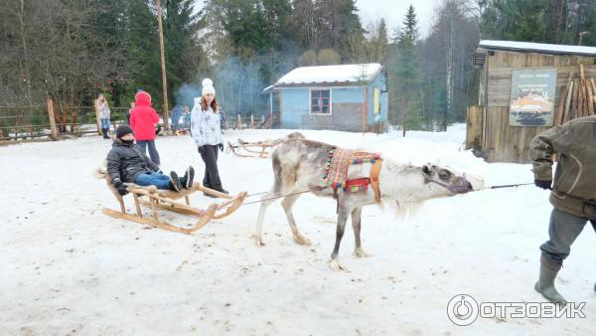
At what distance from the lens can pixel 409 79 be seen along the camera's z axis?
24.7 metres

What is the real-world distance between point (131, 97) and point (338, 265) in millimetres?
28142

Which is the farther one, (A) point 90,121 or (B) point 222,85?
(B) point 222,85

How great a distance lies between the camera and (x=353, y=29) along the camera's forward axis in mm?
37656

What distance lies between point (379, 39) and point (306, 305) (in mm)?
30282

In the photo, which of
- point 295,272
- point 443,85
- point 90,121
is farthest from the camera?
point 443,85

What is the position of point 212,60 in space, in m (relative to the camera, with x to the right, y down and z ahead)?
(-6.85, -8.59, 29.61)

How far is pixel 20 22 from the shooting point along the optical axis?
52.3 ft

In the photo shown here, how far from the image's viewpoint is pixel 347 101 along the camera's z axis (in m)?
22.1

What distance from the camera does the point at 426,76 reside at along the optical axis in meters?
34.4

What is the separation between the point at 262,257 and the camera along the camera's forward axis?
4062mm

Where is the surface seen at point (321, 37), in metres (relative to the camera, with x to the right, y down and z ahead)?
(2.37, -13.28, 37.75)

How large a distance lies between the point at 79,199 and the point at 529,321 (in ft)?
21.3

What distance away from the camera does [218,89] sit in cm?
2956

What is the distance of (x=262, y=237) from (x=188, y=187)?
1173mm

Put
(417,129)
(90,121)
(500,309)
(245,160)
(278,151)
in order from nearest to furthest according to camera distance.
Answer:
(500,309), (278,151), (245,160), (90,121), (417,129)

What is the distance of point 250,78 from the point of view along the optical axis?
31.4 meters

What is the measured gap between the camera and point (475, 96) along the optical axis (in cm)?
3344

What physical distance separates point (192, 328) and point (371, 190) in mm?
2138

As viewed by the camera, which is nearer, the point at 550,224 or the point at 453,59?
the point at 550,224

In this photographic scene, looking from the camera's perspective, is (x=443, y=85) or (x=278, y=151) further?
(x=443, y=85)

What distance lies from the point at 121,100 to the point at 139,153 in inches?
1015

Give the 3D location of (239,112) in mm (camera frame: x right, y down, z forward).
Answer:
(-4835, -4587, 30906)
